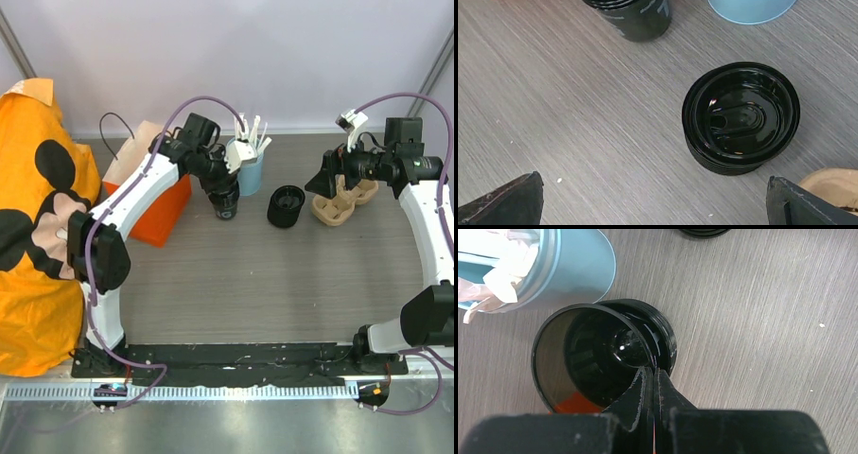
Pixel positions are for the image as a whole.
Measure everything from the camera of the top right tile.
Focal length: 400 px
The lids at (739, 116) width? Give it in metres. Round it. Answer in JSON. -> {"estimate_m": 0.09}
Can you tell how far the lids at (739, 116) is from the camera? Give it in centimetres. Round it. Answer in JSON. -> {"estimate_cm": 33}
